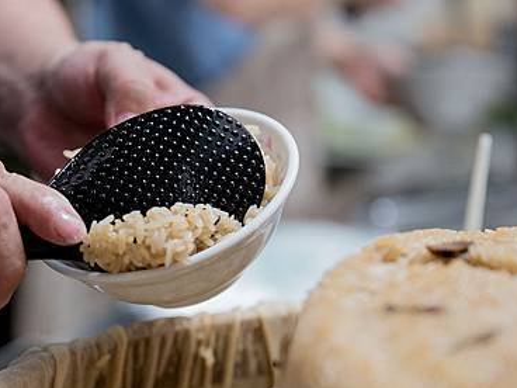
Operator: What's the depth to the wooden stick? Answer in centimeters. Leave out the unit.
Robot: 61.2
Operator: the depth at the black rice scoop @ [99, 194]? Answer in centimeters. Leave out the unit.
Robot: 56.4
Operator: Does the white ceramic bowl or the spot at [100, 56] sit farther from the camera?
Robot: spot at [100, 56]
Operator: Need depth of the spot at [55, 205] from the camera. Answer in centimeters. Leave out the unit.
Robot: 53.2
